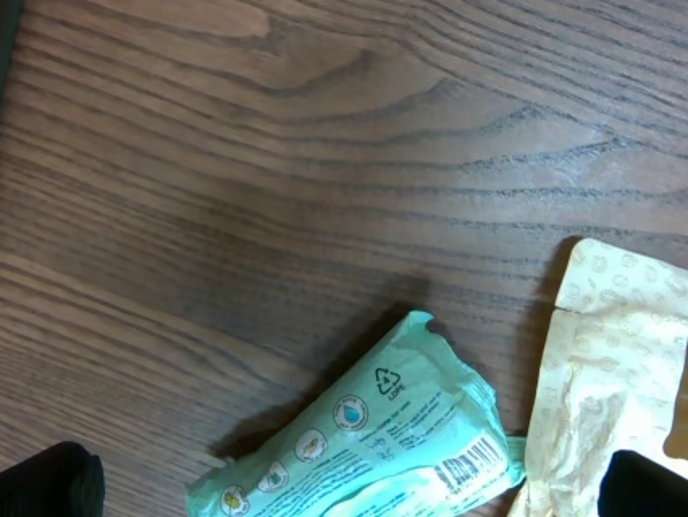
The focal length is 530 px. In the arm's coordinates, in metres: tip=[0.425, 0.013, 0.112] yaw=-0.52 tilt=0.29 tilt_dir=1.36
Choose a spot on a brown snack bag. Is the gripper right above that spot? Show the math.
Brown snack bag: at (666, 417)
Spot straight below the gripper: (368, 320)
Offset right in the picture ≈ 0.100 m
Offset up in the picture ≈ -0.020 m
Picture right, in the arm's axes = (cos(yaw), sin(yaw)) = (cos(-0.52), sin(-0.52)) = (0.868, -0.497)
Picture up, in the arm's axes = (-sin(yaw), cos(yaw)) = (0.497, 0.868)
Move = offset right * picture right + offset up * picture up = 0.100 * (0.868, -0.497) + (-0.020) * (0.497, 0.868) = (0.077, -0.067) m
Goal = tip + move = (0.425, 0.013) + (0.077, -0.067) = (0.502, -0.054) m
Length of the move = sqrt(0.077^2 + (-0.067)^2) = 0.102 m
Lined up (within 0.02 m)? 0.102 >= 0.02, so no
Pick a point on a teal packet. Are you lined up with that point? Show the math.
Teal packet: at (351, 474)
Spot straight below the gripper: (368, 320)
Offset right in the picture ≈ -0.004 m
Offset up in the picture ≈ -0.054 m
Picture right, in the arm's axes = (cos(yaw), sin(yaw)) = (cos(-0.52), sin(-0.52)) = (0.868, -0.497)
Picture up, in the arm's axes = (-sin(yaw), cos(yaw)) = (0.497, 0.868)
Move = offset right * picture right + offset up * picture up = -0.004 * (0.868, -0.497) + (-0.054) * (0.497, 0.868) = (-0.030, -0.045) m
Goal = tip + move = (0.425, 0.013) + (-0.030, -0.045) = (0.395, -0.032) m
Length of the move = sqrt((-0.030)^2 + (-0.045)^2) = 0.054 m
Lined up (within 0.02 m)? 0.054 >= 0.02, so no
